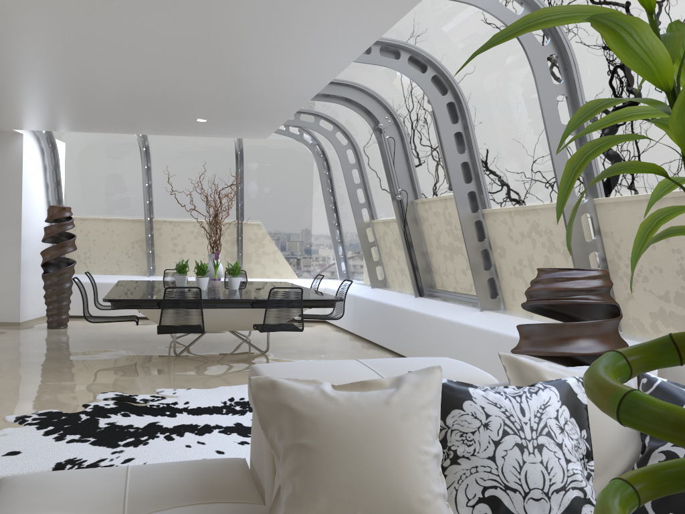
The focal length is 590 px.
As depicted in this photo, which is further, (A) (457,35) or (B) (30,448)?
(A) (457,35)

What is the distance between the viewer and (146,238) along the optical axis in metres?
10.1

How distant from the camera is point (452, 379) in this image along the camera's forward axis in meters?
2.27

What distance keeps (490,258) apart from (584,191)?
574 centimetres

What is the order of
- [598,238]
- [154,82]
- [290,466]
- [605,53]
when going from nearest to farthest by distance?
1. [290,466]
2. [605,53]
3. [598,238]
4. [154,82]

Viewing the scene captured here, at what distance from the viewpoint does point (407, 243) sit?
24.0 ft

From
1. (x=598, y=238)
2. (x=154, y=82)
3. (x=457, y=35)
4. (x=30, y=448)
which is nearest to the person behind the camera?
(x=30, y=448)

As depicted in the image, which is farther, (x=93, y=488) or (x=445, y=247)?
(x=445, y=247)

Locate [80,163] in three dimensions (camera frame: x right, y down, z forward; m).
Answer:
(-4.40, -1.57, 9.96)

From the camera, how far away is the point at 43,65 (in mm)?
5378

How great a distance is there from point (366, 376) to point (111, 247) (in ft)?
29.9

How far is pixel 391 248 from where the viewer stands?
8354mm

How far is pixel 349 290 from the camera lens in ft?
30.4

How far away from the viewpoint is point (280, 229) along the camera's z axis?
1049 centimetres

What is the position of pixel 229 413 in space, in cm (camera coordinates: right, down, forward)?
(-87, 122, 460)

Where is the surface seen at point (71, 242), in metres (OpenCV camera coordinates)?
(-4.02, -0.21, 8.82)

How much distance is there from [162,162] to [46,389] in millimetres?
5543

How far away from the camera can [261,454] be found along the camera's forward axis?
216 centimetres

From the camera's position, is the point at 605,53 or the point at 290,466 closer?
the point at 290,466

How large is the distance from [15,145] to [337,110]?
16.2 feet

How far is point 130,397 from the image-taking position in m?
4.99

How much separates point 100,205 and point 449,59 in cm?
704

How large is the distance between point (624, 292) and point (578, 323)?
1.23 metres
